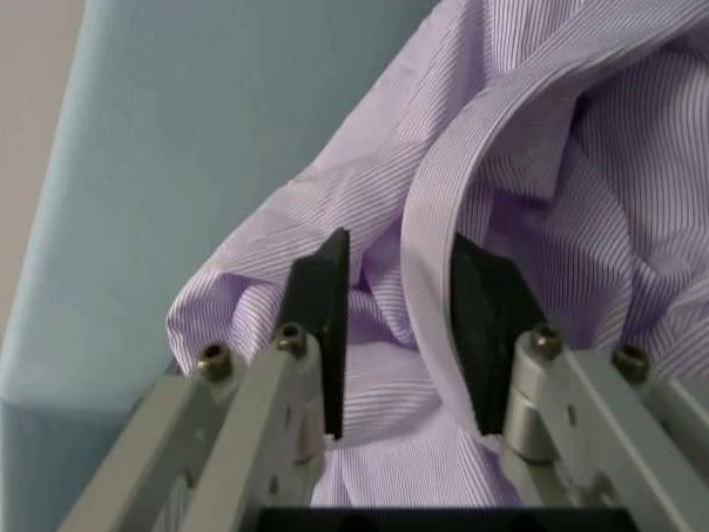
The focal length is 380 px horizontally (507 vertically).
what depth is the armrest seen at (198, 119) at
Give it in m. 0.605 m
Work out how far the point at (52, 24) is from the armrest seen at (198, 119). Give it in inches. 10.9 in
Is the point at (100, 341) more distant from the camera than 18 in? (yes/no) yes
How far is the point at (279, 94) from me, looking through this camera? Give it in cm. 58.5 cm
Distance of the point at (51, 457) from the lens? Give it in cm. 112.5 cm
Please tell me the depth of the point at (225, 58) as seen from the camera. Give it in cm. 54.8 cm
